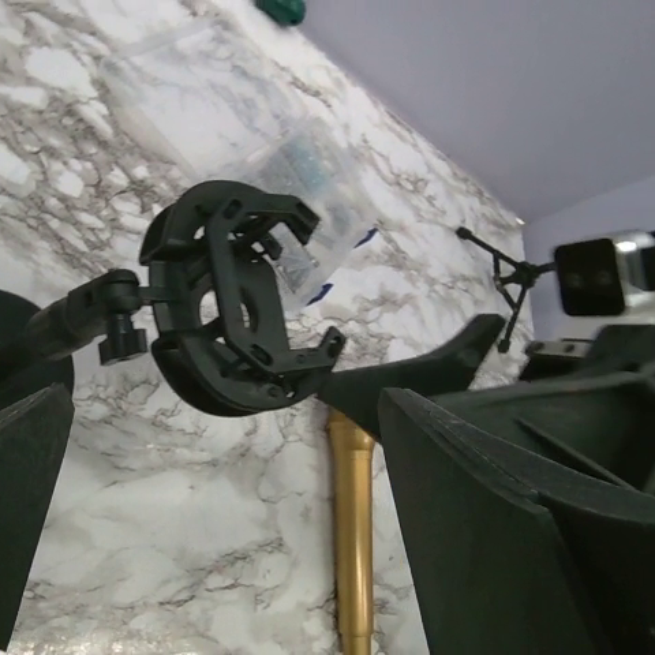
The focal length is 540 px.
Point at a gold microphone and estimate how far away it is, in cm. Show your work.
Position in the image: (351, 442)
Edges: (336, 532), (372, 531)
Span in pixels = √((372 − 336)² + (532 − 531)²) = 36 px
True span ≈ 3.2 cm
Distance = focal length × true span / span in pixels = 540 × 3.2 / 36 = 48.0 cm
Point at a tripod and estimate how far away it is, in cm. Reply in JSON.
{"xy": [524, 276], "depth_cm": 79.5}
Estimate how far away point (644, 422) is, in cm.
19.5
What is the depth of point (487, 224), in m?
0.90
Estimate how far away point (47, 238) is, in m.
0.39
